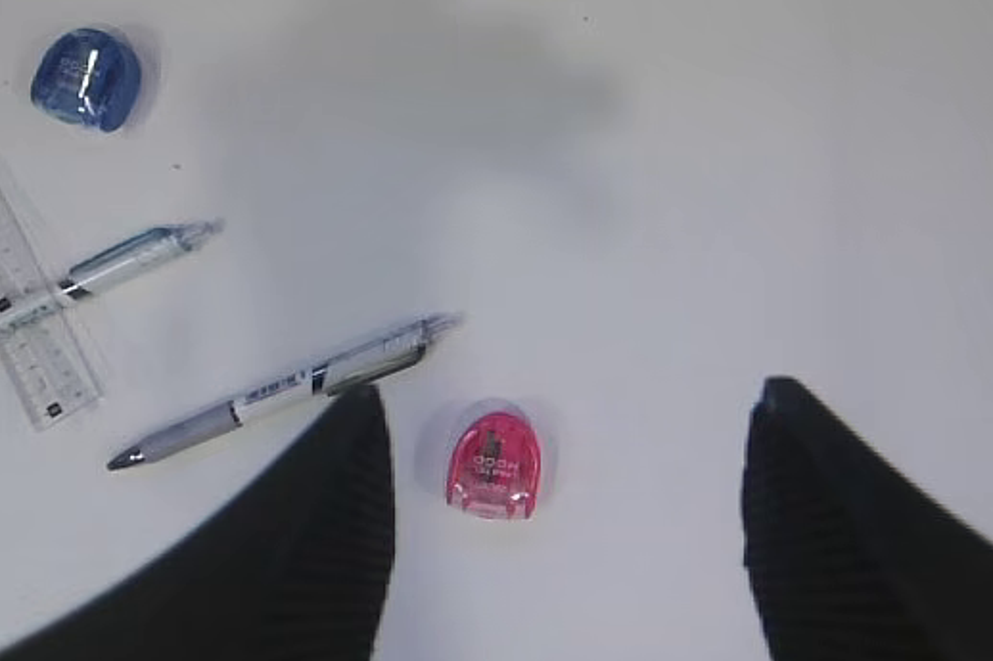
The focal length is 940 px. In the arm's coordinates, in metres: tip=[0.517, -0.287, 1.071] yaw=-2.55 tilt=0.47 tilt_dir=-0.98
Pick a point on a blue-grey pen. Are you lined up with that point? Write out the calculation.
Blue-grey pen: pixel (399, 351)
Spot straight below the gripper: (548, 296)
Gap right in the image ≈ -0.063 m
Gap up in the image ≈ -0.022 m
Image right, in the arm's axes = (cos(yaw), sin(yaw)) = (cos(-2.55), sin(-2.55)) = (-0.830, -0.558)
Image up, in the arm's axes = (-sin(yaw), cos(yaw)) = (0.558, -0.830)
Move = gap right * image right + gap up * image up = -0.063 * (-0.830, -0.558) + (-0.022) * (0.558, -0.830) = (0.040, 0.053) m
New position = tip + move = (0.517, -0.287) + (0.040, 0.053) = (0.557, -0.234) m
Distance to move = sqrt(0.040^2 + 0.053^2) = 0.066 m
Lined up (within 0.02 m)? 0.066 >= 0.02, so no
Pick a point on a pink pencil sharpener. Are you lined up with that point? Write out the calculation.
Pink pencil sharpener: pixel (497, 456)
Spot straight below the gripper: (548, 296)
Gap right in the image ≈ -0.022 m
Gap up in the image ≈ -0.063 m
Image right, in the arm's axes = (cos(yaw), sin(yaw)) = (cos(-2.55), sin(-2.55)) = (-0.830, -0.558)
Image up, in the arm's axes = (-sin(yaw), cos(yaw)) = (0.558, -0.830)
Move = gap right * image right + gap up * image up = -0.022 * (-0.830, -0.558) + (-0.063) * (0.558, -0.830) = (-0.017, 0.065) m
New position = tip + move = (0.517, -0.287) + (-0.017, 0.065) = (0.500, -0.222) m
Distance to move = sqrt((-0.017)^2 + 0.065^2) = 0.067 m
Lined up (within 0.02 m)? 0.067 >= 0.02, so no
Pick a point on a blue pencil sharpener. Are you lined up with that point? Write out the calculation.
Blue pencil sharpener: pixel (89, 79)
Spot straight below the gripper: (548, 296)
Gap right in the image ≈ -0.191 m
Gap up in the image ≈ 0.092 m
Image right, in the arm's axes = (cos(yaw), sin(yaw)) = (cos(-2.55), sin(-2.55)) = (-0.830, -0.558)
Image up, in the arm's axes = (-sin(yaw), cos(yaw)) = (0.558, -0.830)
Move = gap right * image right + gap up * image up = -0.191 * (-0.830, -0.558) + 0.092 * (0.558, -0.830) = (0.210, 0.030) m
New position = tip + move = (0.517, -0.287) + (0.210, 0.030) = (0.727, -0.257) m
Distance to move = sqrt(0.210^2 + 0.030^2) = 0.212 m
Lined up (within 0.02 m)? 0.212 >= 0.02, so no
